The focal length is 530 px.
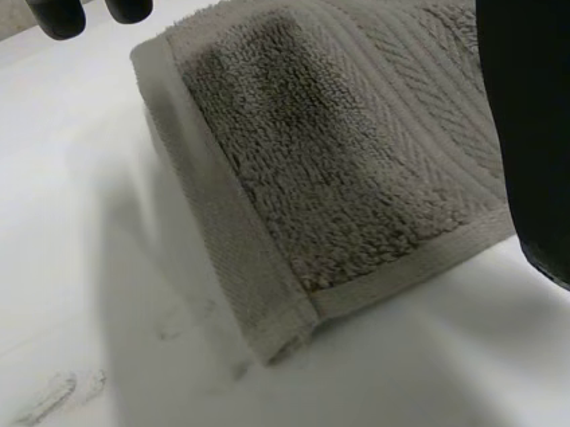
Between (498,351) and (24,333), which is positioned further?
(24,333)

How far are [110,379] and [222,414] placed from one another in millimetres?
35

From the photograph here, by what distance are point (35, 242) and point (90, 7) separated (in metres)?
0.452

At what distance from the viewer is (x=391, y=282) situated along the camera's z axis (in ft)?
0.419

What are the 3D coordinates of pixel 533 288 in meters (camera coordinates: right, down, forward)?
(0.056, 0.017, 0.120)

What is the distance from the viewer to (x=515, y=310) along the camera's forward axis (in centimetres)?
11.7

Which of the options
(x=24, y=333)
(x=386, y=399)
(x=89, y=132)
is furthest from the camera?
(x=89, y=132)

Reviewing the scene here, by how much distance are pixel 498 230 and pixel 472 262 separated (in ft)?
0.036

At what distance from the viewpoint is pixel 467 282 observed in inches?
4.91

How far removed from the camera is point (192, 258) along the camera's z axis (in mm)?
162

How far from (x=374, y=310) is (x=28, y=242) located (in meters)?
0.139

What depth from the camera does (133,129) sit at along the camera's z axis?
252 millimetres

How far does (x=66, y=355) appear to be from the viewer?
0.483ft

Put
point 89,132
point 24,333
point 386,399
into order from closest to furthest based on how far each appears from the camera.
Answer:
point 386,399
point 24,333
point 89,132

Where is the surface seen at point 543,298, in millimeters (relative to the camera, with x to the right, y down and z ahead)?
(57, 19, 117)

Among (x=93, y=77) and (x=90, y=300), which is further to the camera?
(x=93, y=77)

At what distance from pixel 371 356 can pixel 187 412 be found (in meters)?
0.043

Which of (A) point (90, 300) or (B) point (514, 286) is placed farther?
(A) point (90, 300)

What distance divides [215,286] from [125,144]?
0.391ft

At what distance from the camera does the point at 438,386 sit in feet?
0.357

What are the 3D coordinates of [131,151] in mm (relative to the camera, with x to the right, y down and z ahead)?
(-68, -28, 234)

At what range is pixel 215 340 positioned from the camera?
135 mm

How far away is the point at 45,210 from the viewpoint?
0.710 ft
